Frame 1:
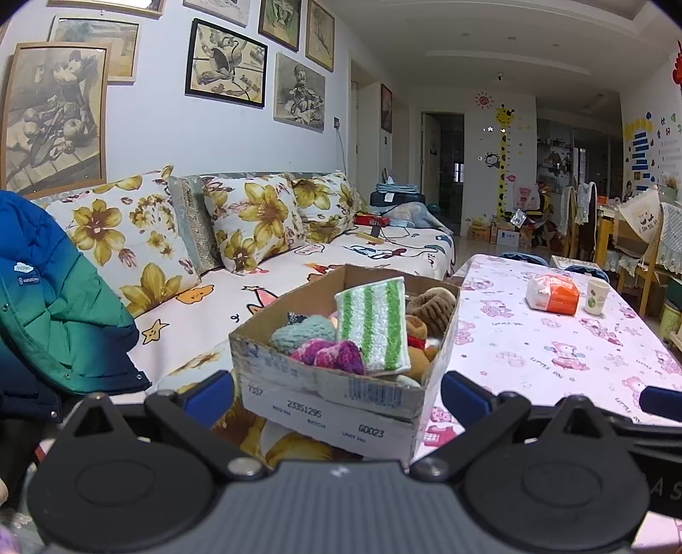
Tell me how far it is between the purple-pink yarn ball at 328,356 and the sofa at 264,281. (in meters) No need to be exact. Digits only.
0.76
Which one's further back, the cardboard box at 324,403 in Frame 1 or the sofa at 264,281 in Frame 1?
sofa
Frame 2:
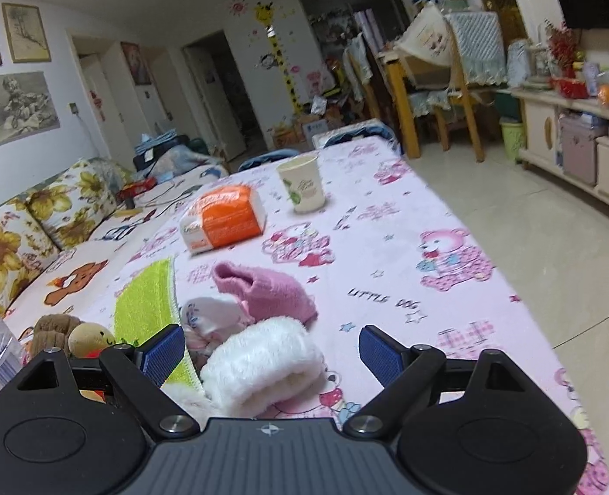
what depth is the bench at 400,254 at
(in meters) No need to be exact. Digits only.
0.31
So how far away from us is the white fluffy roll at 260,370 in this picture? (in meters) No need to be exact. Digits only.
0.17
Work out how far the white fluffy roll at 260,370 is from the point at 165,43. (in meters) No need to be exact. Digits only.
4.13
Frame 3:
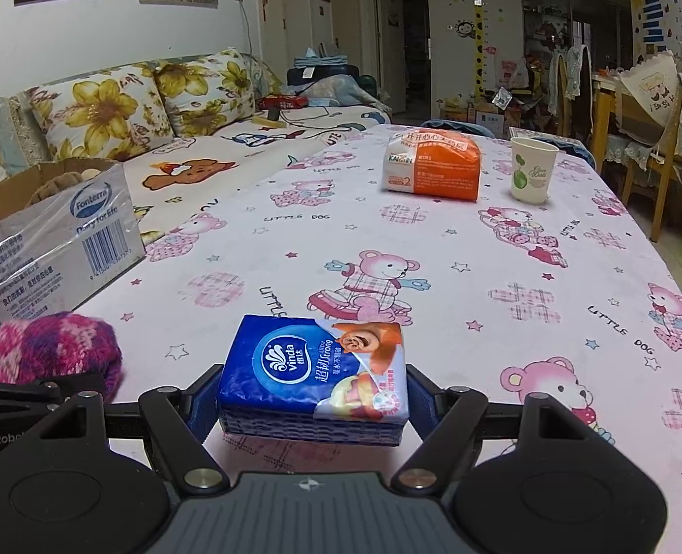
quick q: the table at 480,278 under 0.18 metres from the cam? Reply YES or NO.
NO
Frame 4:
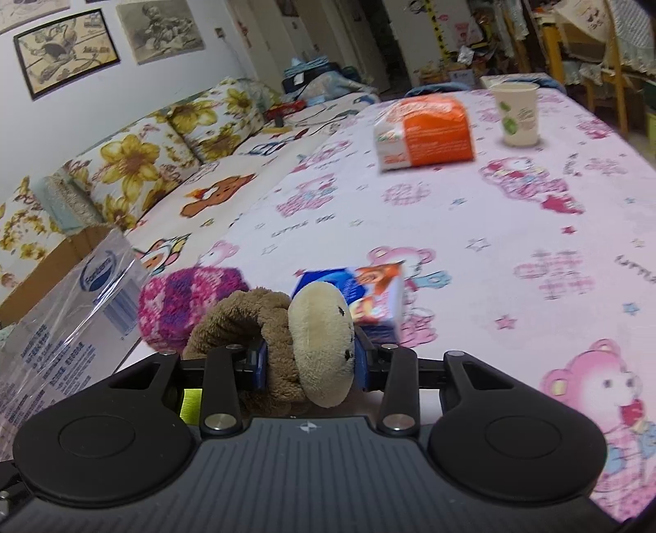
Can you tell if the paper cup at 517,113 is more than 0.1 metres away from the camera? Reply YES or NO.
YES
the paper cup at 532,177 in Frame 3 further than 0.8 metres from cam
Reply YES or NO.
NO
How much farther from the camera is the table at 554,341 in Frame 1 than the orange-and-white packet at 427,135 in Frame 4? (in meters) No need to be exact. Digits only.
0.18
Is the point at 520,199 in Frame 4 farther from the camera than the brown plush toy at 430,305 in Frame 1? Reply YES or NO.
NO
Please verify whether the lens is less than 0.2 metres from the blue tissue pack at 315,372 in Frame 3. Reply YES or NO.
YES
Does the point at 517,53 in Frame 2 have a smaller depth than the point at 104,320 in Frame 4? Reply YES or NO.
NO
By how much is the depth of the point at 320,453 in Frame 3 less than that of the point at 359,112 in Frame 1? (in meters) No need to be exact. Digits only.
2.63
